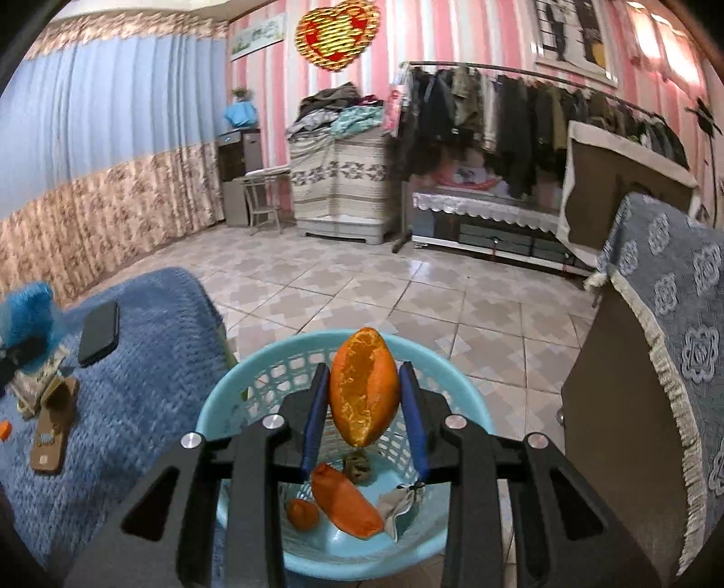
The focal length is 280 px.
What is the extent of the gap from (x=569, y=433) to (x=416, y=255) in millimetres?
1483

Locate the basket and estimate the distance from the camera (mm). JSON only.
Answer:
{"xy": [217, 407], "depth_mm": 217}

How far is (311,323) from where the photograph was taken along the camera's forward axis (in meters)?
1.201

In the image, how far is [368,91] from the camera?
186.9cm

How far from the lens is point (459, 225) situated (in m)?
1.794

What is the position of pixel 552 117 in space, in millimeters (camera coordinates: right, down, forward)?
(1092, -1038, 1082)

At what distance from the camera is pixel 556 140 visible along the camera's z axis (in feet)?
3.676

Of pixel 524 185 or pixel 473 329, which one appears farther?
pixel 524 185

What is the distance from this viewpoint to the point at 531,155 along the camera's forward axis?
1246mm

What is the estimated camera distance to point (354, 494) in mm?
319

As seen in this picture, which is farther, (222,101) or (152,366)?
(222,101)

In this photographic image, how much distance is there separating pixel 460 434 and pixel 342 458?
1.274ft

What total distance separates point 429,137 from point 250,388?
68.59 inches

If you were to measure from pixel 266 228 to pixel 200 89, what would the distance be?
1822 millimetres

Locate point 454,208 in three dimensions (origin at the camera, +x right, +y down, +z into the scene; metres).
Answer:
(0.615, -0.598, 1.746)

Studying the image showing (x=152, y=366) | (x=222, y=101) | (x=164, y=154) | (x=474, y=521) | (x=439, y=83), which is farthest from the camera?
(x=222, y=101)

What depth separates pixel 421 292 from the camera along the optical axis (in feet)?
4.661

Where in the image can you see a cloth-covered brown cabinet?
(634, 385)

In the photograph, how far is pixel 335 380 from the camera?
110 mm
